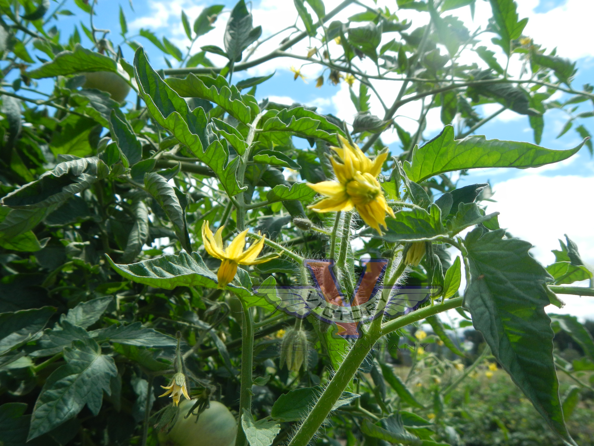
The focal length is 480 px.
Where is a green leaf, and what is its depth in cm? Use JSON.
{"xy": [477, 156], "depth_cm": 17.7}
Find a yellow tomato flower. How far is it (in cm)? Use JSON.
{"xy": [355, 186], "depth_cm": 15.4}
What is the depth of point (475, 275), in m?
0.16
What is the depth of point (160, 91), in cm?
19.2
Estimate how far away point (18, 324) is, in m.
0.24
